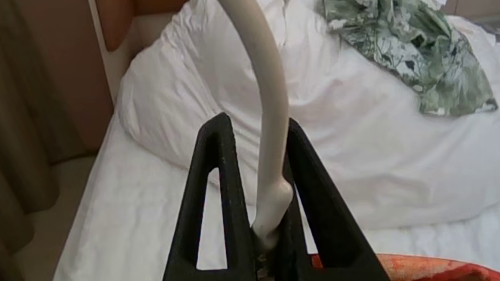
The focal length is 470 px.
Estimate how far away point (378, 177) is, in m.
0.94
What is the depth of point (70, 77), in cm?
202.0
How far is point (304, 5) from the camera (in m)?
1.02
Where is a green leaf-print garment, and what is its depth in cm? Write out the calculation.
Position in the image: (383, 21)
Edges: (383, 68), (445, 17)
Size in pixels = √((445 − 383)² + (68 − 17)²) = 80 px
True size ≈ 16.2 cm
Depth = focal length × true size / size in pixels = 470 × 16.2 / 80 = 95.2 cm
